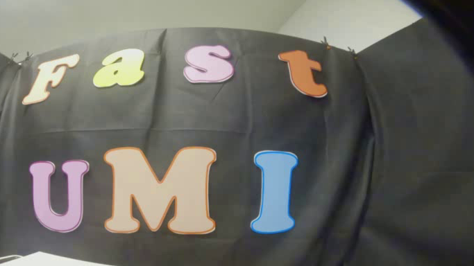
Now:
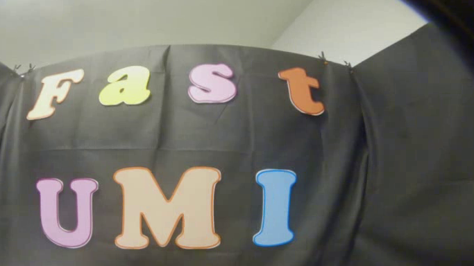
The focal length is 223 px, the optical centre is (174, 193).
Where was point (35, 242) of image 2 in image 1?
[27, 226]
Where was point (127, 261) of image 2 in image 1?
[116, 246]
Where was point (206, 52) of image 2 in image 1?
[203, 35]
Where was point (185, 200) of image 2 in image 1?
[178, 181]
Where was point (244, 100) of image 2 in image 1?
[242, 80]
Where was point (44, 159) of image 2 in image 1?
[37, 143]
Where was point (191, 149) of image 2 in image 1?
[185, 129]
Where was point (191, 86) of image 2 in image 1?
[187, 66]
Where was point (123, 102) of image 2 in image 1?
[116, 83]
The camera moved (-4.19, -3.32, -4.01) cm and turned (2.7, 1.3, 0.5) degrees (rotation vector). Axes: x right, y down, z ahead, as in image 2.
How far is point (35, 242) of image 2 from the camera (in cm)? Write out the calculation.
Same point in image 1: (27, 226)
Lens distortion: too large to triangulate
Depth by eye ≈ 78.7 cm
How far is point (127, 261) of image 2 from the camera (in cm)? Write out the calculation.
Same point in image 1: (116, 246)
Lens distortion: too large to triangulate
Depth by eye ≈ 76.3 cm
